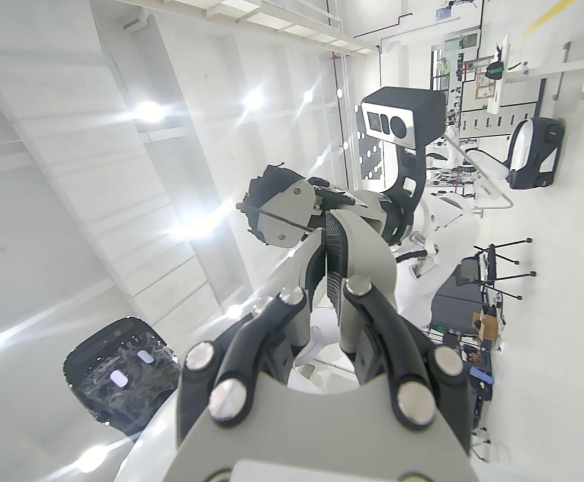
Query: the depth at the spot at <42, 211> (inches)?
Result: Maybe 111.9 in.
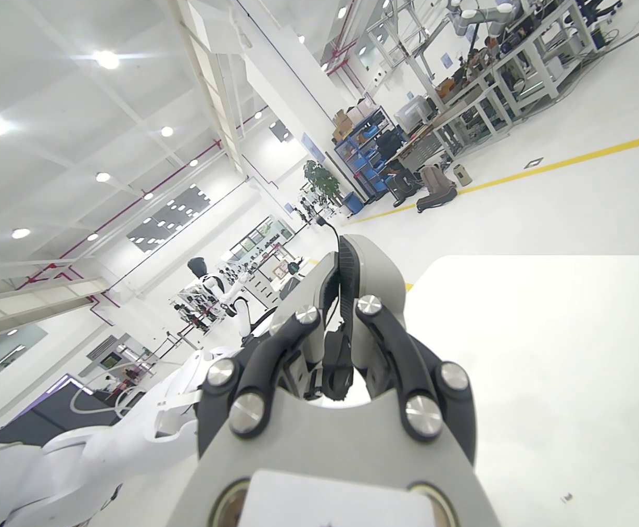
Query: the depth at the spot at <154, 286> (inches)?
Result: Maybe 272.8 in.
